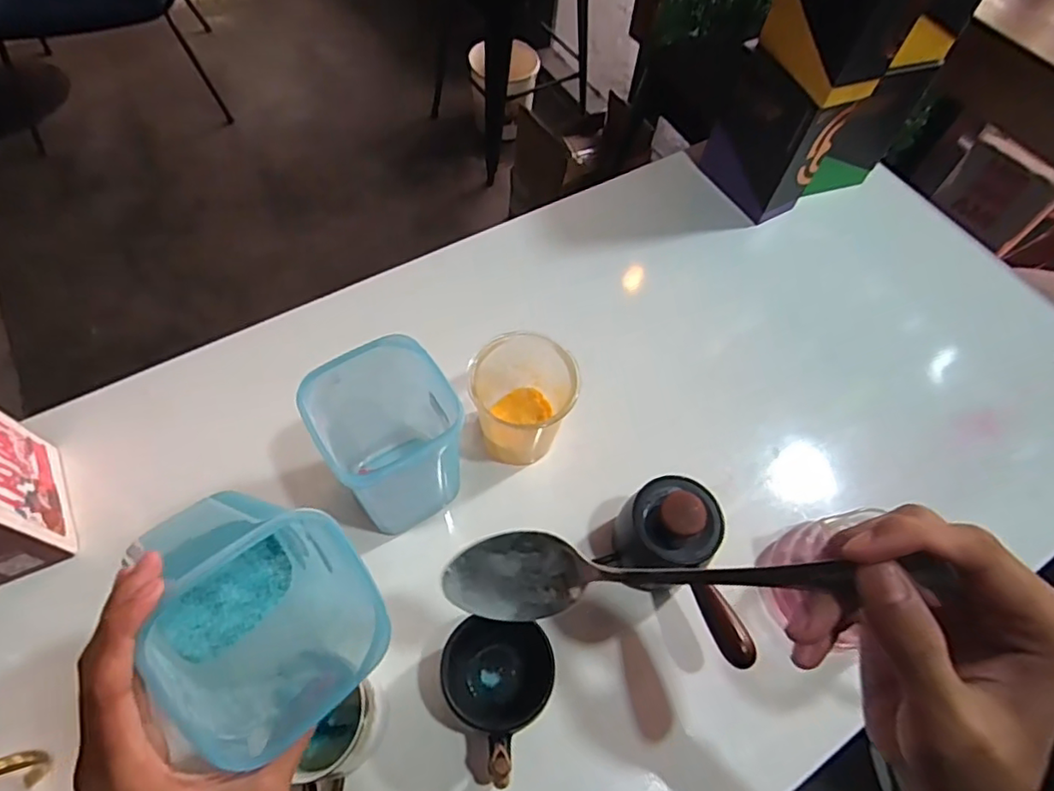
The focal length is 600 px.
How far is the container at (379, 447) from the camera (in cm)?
48.5
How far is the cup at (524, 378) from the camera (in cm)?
52.9
